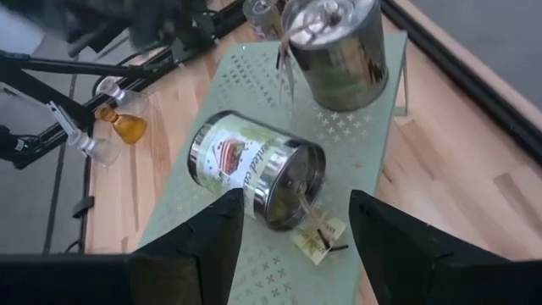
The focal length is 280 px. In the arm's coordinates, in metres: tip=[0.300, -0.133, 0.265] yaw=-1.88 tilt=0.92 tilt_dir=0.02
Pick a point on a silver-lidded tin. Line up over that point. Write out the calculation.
Silver-lidded tin: at (246, 156)
Where the gripper would land: (347, 249)
Offset right in the picture ~ -0.056 m
Offset up in the picture ~ 0.060 m
Picture right, in the arm's axes = (cos(yaw), sin(yaw)) = (cos(-1.88), sin(-1.88)) = (-0.304, -0.953)
Picture up, in the arm's axes = (-sin(yaw), cos(yaw)) = (0.953, -0.304)
Move = offset right * picture right + offset up * picture up = -0.056 * (-0.304, -0.953) + 0.060 * (0.953, -0.304) = (0.074, 0.035) m
Goal = tip + move = (0.300, -0.133) + (0.074, 0.035) = (0.374, -0.098) m
Length of the move = sqrt(0.074**2 + 0.035**2) = 0.082 m
Lined up to begin with (within 0.02 m)? 0.082 >= 0.02, so no
